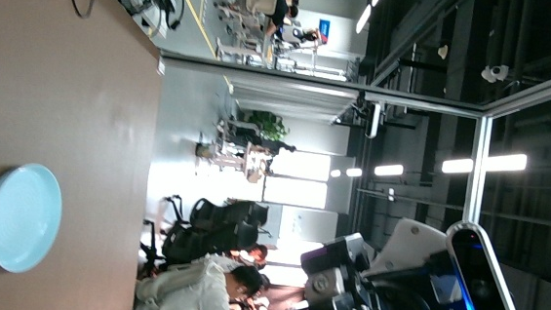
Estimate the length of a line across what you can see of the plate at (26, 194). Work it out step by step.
Physical size ≈ 18.3 cm
Edges: (27, 165), (27, 270)
Size in pixels = 270 - 165 = 105 px
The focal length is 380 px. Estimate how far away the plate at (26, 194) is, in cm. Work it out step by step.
Depth = focal length * physical size / size in pixels = 380 * 18.3 / 105 = 66.2 cm
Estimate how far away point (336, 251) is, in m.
0.22
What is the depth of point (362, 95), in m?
1.21
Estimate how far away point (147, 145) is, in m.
1.20
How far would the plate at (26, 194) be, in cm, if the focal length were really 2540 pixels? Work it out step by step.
Depth = focal length * physical size / size in pixels = 2540 * 18.3 / 105 = 442.7 cm
